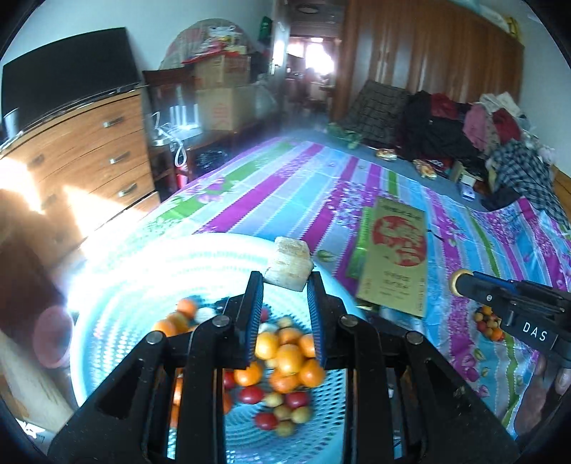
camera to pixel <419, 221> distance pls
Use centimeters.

37.5 centimeters

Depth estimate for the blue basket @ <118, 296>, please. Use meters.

0.214 meters

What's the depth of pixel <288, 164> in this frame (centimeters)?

78.4 centimeters

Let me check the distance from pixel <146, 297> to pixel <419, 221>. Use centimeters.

49.6 centimeters

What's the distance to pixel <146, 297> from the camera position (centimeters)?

25.9 centimeters

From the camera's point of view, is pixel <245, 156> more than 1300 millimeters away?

No

